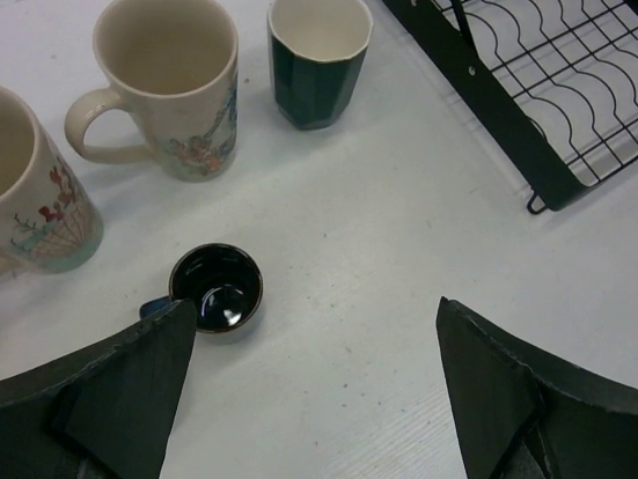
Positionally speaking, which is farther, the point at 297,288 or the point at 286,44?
the point at 297,288

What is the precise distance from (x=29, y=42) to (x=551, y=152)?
0.50 meters

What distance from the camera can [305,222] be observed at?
41.6 cm

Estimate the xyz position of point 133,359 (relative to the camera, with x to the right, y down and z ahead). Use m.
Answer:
(-0.044, 0.029, 0.108)

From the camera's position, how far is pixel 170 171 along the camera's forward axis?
40.2 centimetres

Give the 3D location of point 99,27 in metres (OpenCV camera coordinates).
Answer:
(-0.142, -0.137, 0.301)

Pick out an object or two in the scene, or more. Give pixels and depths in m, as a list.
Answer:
- dish rack (470, 75): 0.429 m
- teal cup (320, 50): 0.371 m
- table (352, 266): 0.406 m
- small dark blue cup (218, 289): 0.378 m

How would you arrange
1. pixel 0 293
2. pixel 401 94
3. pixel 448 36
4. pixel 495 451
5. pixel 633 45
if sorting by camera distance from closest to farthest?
pixel 495 451, pixel 0 293, pixel 448 36, pixel 401 94, pixel 633 45

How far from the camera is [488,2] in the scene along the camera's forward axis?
20.04 inches

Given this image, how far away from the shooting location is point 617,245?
0.44 m

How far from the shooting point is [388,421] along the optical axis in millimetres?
363

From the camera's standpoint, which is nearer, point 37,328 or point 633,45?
point 37,328

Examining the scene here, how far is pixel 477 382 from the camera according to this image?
0.11 m

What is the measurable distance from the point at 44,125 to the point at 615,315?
562mm

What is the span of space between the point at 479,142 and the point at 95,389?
0.45 meters

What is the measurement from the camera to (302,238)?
1.346ft

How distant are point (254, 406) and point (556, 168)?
32.6 cm

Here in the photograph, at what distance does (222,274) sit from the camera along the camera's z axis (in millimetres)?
362
